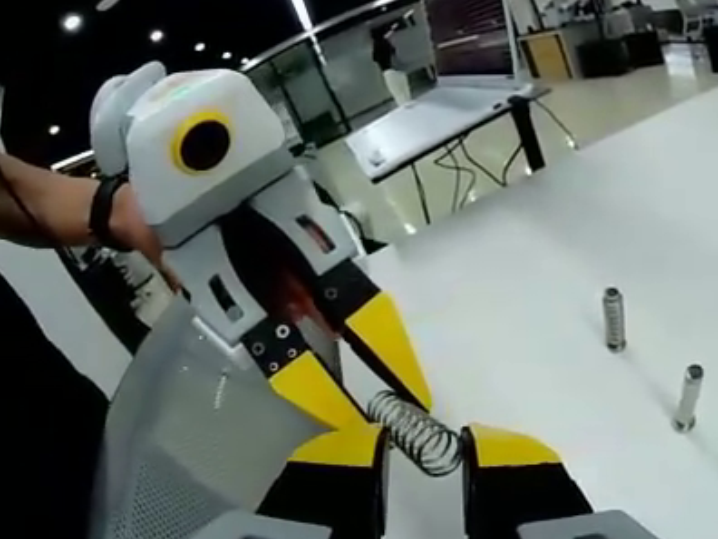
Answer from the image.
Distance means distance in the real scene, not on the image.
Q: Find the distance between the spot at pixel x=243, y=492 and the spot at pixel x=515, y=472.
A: 24.5 cm.
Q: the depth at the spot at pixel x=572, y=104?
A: 316.7 cm.
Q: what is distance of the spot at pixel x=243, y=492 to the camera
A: 24.6 cm.
